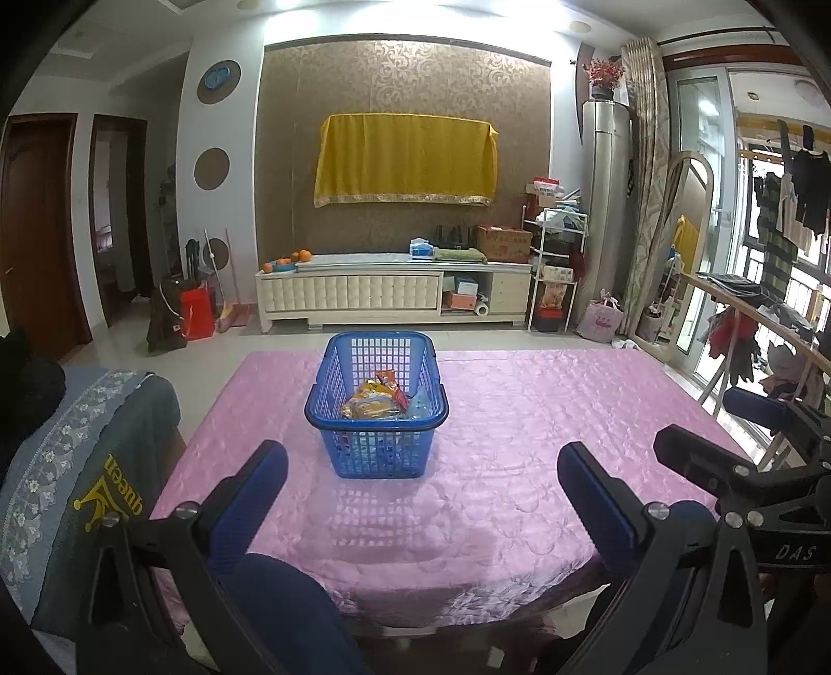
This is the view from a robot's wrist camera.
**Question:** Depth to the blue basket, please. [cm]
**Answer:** 38.6 cm

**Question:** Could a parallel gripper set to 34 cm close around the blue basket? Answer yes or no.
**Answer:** yes

